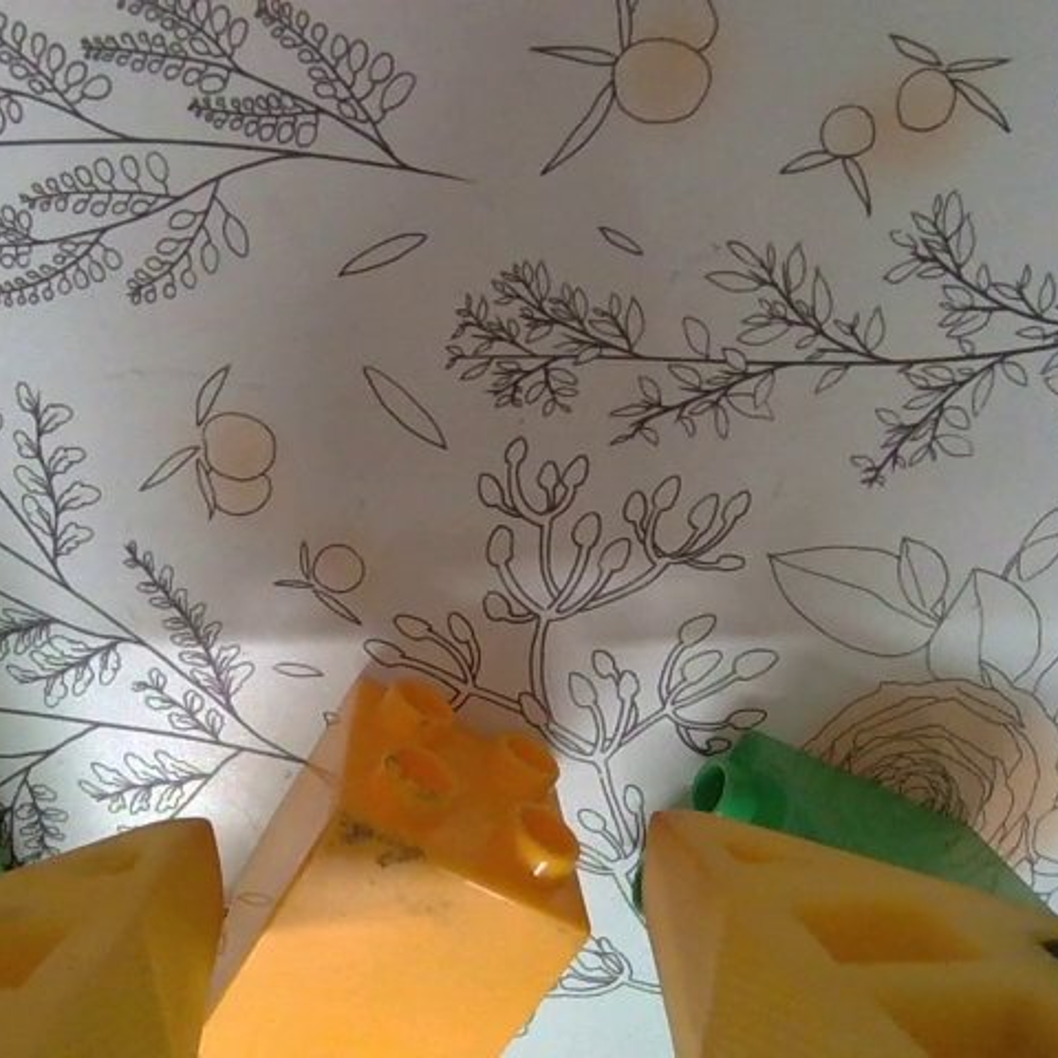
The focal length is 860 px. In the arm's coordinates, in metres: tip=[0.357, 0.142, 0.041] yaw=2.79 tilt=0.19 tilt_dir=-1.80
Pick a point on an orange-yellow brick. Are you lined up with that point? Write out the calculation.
Orange-yellow brick: at (408, 915)
Spot straight below the gripper: (434, 856)
Gap right in the picture ~ -0.003 m
Gap up in the picture ~ -0.002 m
Picture right, in the arm's axes = (cos(yaw), sin(yaw)) = (cos(2.79), sin(2.79)) = (-0.939, 0.344)
Picture up, in the arm's axes = (-sin(yaw), cos(yaw)) = (-0.344, -0.939)
Move = gap right * picture right + gap up * picture up = -0.003 * (-0.939, 0.344) + (-0.002) * (-0.344, -0.939) = (0.004, 0.001) m
Goal = tip + move = (0.357, 0.142) + (0.004, 0.001) = (0.361, 0.143) m
Distance to move = sqrt(0.004**2 + 0.001**2) = 0.004 m
Lined up (within 0.02 m)? 0.004 < 0.02, so yes
